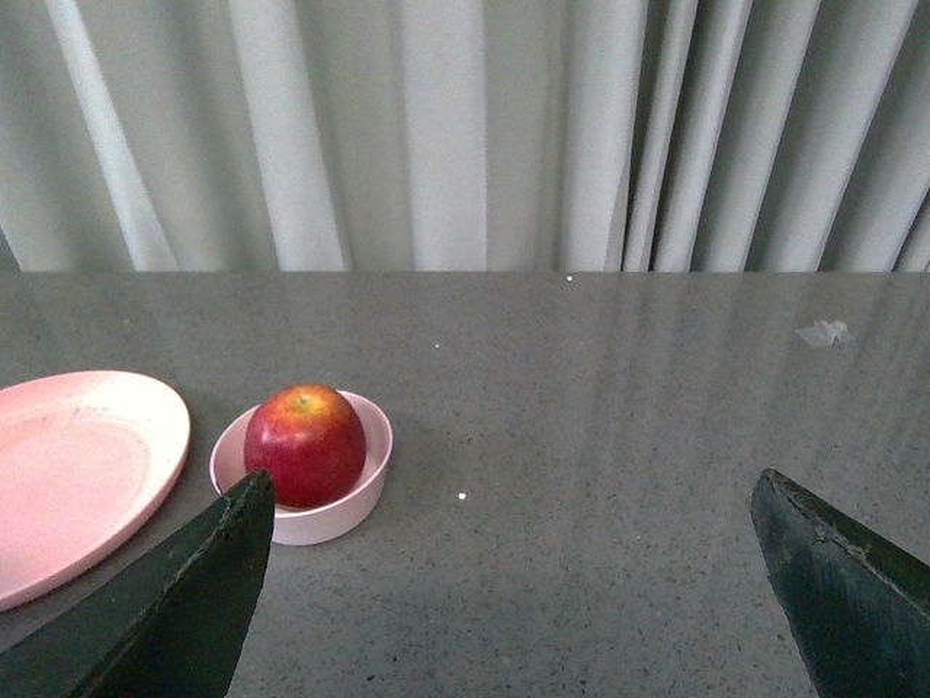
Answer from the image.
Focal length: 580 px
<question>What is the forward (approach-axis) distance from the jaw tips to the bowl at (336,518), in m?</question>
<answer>It's 0.185 m.</answer>
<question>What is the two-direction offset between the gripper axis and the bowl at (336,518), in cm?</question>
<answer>In the gripper's own frame, pointing the fingers straight at the bowl at (336,518) calls for a shift of 8.9 cm left and 19.9 cm down.</answer>
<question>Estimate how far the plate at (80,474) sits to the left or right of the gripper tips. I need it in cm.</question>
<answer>Should be 29.2 cm left.</answer>
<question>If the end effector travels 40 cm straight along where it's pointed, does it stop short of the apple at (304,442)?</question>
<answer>No.</answer>
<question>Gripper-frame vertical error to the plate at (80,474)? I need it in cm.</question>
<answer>Go 21.7 cm down.</answer>
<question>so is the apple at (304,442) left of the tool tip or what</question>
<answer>Yes.</answer>
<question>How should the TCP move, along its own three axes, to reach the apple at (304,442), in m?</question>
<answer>Move the gripper 0.106 m left, 0.150 m down and 0.199 m forward.</answer>
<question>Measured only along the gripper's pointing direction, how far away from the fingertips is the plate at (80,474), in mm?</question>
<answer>Estimated 244 mm.</answer>
